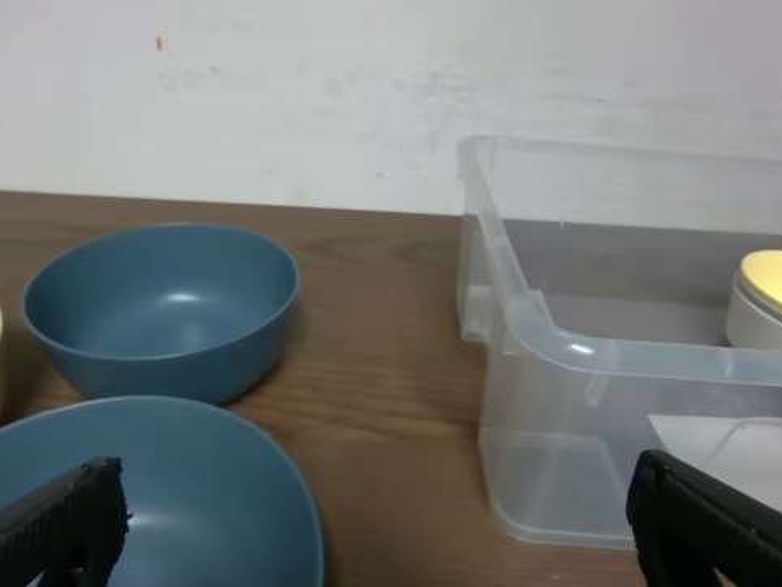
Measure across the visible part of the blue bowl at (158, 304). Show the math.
Actual size ≈ 15.3 cm
Edges: (23, 304), (287, 318)
Size in pixels = √((287 − 23)² + (318 − 304)²) = 264 px
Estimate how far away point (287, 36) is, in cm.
51.8
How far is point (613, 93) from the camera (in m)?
0.542
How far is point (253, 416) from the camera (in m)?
0.332
